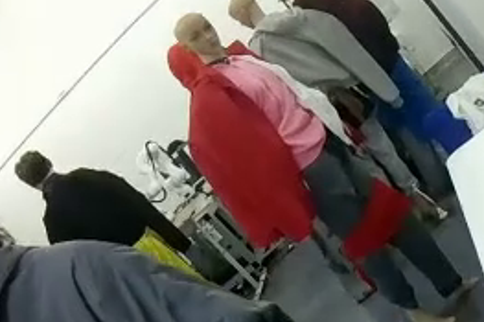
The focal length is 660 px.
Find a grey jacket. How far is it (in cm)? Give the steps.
Pixel: (310, 43)
Opposite edges: (266, 16), (395, 100)
Size in pixels = sqrt((395 - 266)^2 + (100 - 16)^2) = 154 px
True size ≈ 78.8 cm
Depth = focal length * true size / size in pixels = 660 * 78.8 / 154 = 337.7 cm
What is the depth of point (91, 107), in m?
4.57
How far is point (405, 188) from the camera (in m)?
3.52
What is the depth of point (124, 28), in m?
4.20
